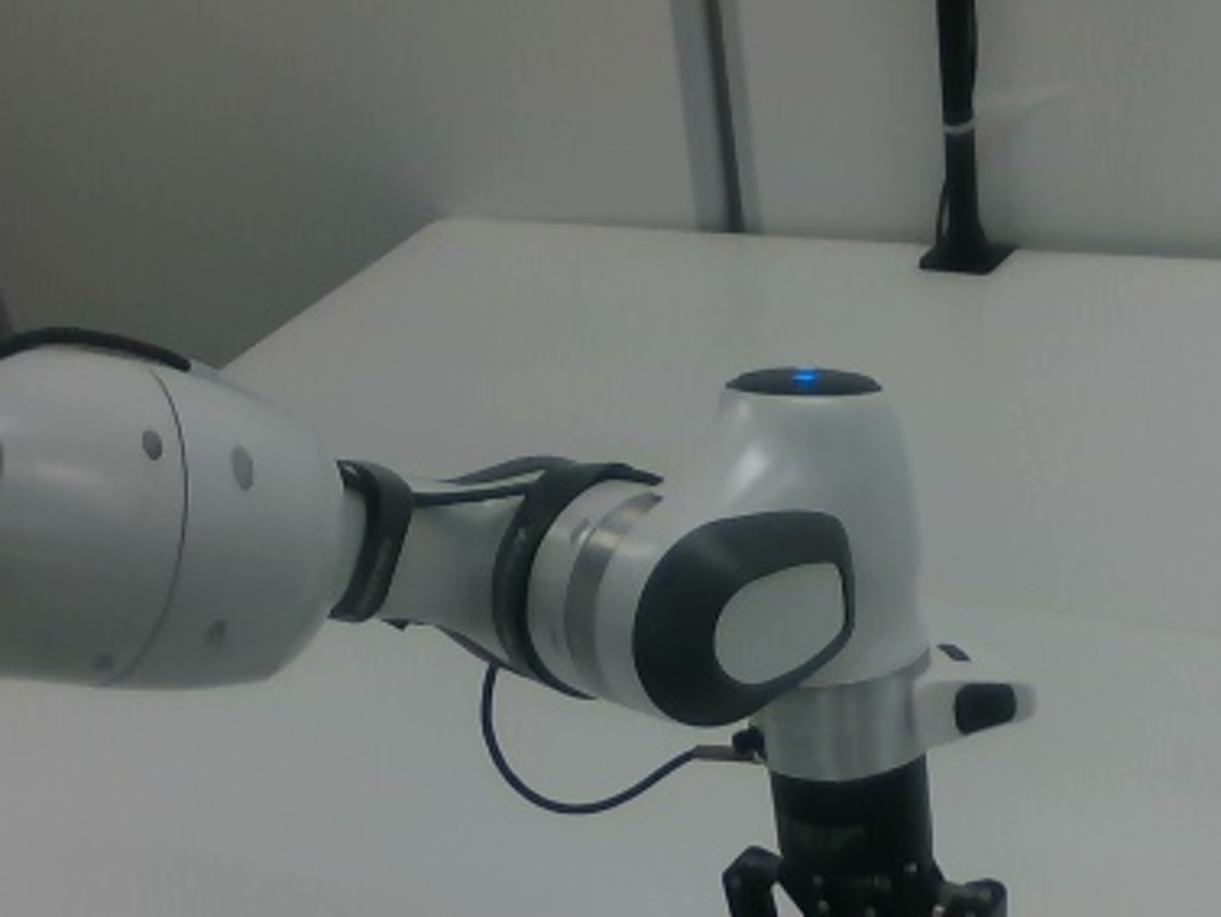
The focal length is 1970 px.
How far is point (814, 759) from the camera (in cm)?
87.9
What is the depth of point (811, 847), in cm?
90.8
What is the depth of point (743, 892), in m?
0.97
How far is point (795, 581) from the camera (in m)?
0.80
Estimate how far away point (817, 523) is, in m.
0.82
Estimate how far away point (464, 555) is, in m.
0.85
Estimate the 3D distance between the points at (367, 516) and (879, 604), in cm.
22.4
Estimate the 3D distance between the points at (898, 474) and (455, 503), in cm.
19.2
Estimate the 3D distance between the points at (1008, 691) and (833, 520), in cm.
13.3
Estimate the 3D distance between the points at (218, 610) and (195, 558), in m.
0.02
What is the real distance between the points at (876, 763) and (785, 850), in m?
0.07
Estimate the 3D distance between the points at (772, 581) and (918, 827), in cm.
17.9
